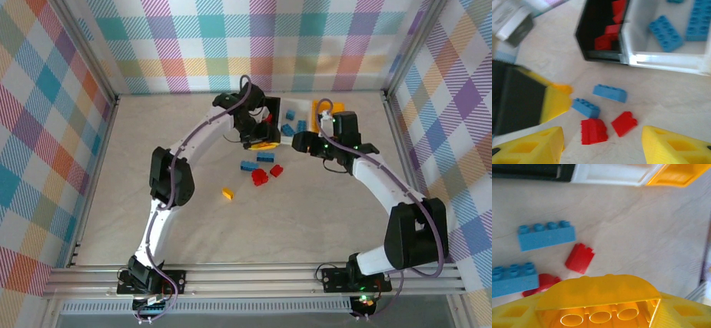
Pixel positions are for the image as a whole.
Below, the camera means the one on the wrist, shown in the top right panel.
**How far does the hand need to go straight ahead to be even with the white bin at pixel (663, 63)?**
13.0 cm

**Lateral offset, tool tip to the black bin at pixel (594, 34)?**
Left by 1.5 cm

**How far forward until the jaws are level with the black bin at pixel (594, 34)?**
27.4 cm

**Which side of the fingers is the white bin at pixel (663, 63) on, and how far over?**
Right by 9.5 cm

